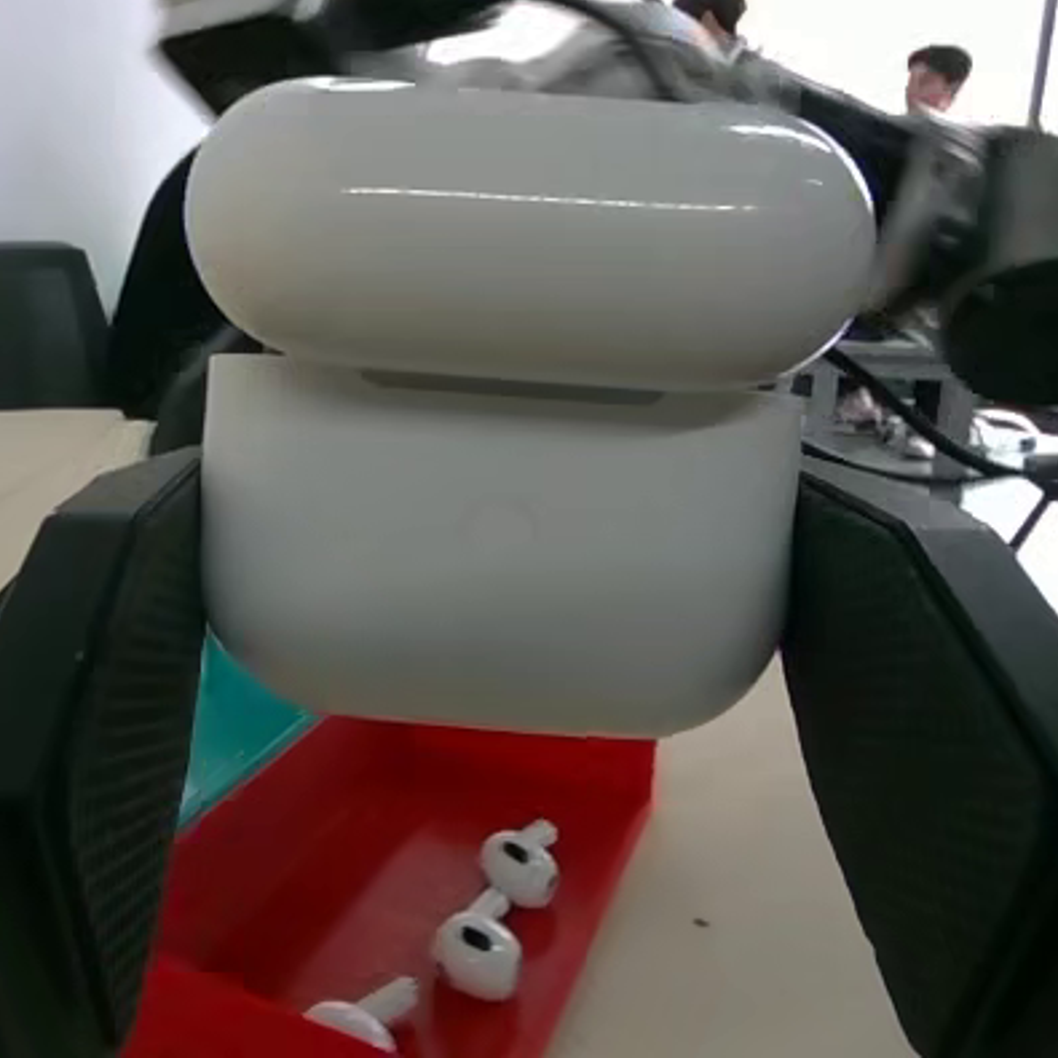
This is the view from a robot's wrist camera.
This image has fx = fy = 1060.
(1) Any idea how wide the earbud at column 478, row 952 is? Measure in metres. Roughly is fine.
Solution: roughly 0.02 metres
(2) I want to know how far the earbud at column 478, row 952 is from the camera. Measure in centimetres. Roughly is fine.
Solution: roughly 23 centimetres
